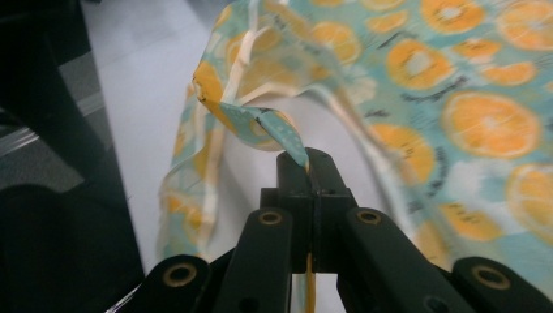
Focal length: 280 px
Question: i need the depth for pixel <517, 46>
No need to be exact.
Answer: roughly 20 cm

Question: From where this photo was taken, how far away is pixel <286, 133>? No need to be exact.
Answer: roughly 11 cm

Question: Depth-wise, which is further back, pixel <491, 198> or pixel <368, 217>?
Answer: pixel <491, 198>

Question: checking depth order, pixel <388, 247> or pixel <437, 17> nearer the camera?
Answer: pixel <388, 247>

